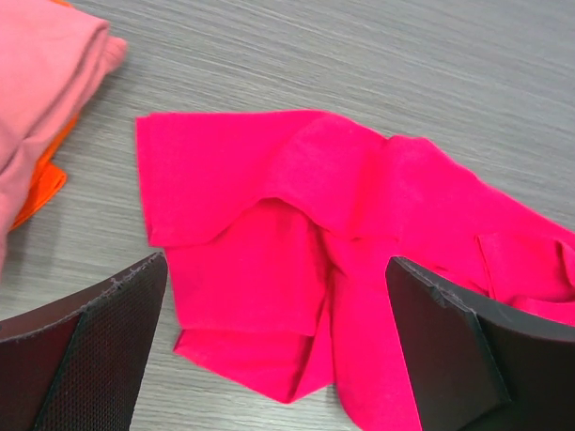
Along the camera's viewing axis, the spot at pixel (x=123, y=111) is 29.1 cm out.
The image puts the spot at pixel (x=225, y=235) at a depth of 27.7 cm.
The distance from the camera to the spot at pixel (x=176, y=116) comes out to 29.3 cm.
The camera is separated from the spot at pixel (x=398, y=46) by 37.6 cm.
